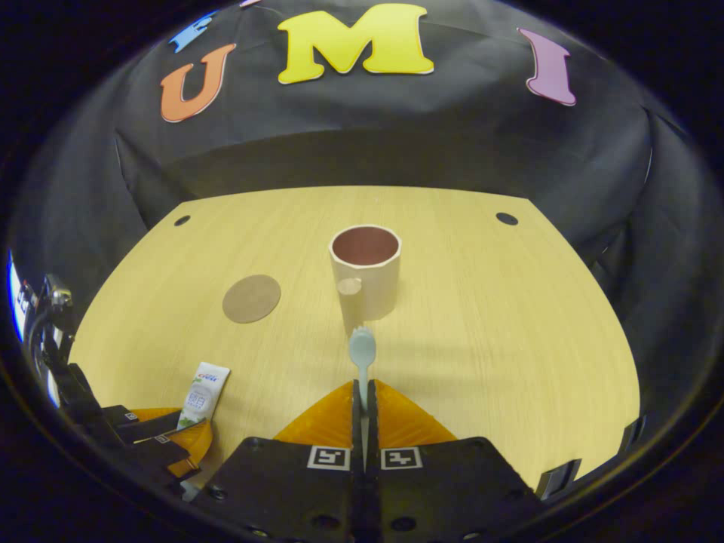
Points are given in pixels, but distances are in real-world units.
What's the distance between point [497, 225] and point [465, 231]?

about 3.5 inches

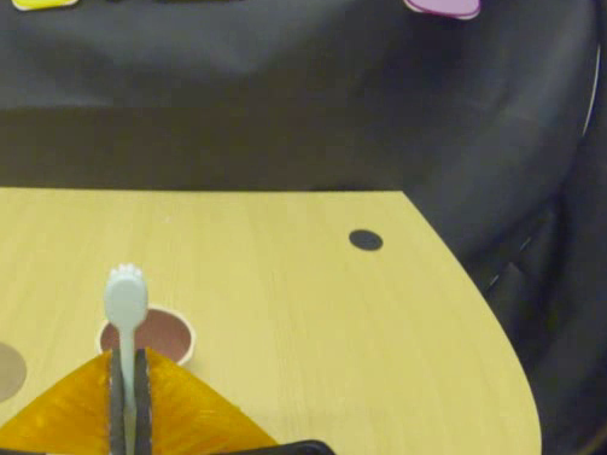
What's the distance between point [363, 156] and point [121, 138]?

about 15.7 inches

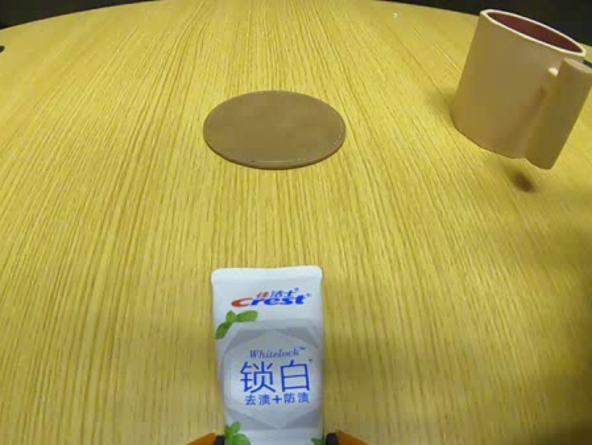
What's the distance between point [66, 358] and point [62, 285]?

about 1.7 inches

